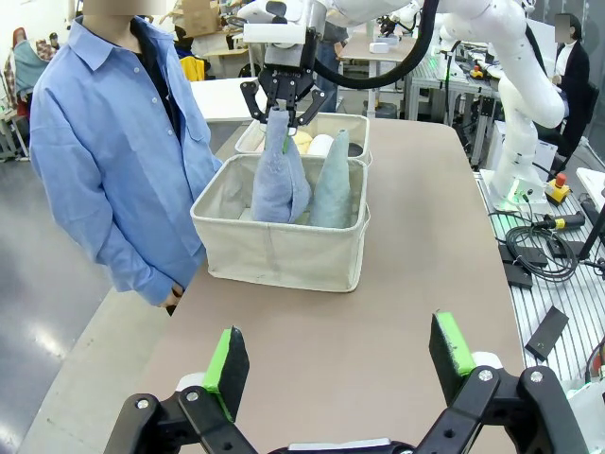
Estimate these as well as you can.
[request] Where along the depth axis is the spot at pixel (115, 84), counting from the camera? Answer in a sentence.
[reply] That's 55.9 centimetres.
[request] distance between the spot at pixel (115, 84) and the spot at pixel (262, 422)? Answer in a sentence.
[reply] I get 64.4 centimetres.
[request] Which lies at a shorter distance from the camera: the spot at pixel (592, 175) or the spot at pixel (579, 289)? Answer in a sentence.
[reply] The spot at pixel (579, 289) is nearer.
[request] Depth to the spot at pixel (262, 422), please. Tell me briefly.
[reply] Close to 41.8 centimetres.
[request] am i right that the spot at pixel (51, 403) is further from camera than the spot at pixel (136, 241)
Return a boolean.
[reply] True
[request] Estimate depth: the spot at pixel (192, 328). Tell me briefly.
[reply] About 53.8 centimetres.
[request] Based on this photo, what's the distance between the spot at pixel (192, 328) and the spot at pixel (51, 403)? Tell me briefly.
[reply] Straight line: 141.3 centimetres.
